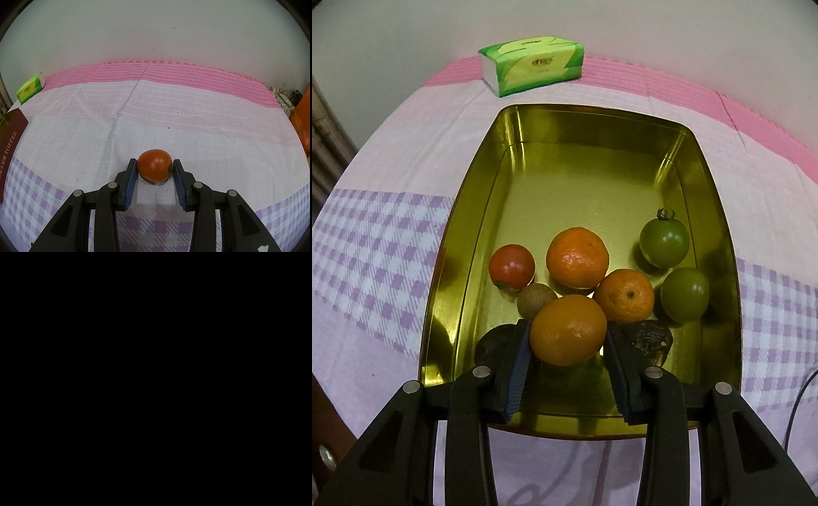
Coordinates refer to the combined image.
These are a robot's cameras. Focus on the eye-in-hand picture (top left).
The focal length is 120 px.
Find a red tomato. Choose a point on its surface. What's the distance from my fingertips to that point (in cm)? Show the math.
Where the fingertips would meet: pixel (155, 164), depth ~ 12.9 cm
Red tomato: pixel (154, 165), depth ~ 10.3 cm
Ahead = object depth - fingertip depth = 10.3 - 12.9 = -2.6 cm
Right of the fingertips ~ -0.1 cm
Down from the fingertips ~ -0.7 cm
Straight-line distance = sqrt(ahead**2 + right**2 + down**2) = sqrt((-2.6)**2 + (-0.1)**2 + (-0.7)**2) = 2.7 cm
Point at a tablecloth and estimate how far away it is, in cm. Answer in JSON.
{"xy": [174, 116], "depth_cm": 17.8}
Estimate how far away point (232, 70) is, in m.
0.320
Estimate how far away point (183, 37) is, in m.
0.274
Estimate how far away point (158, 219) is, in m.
0.091
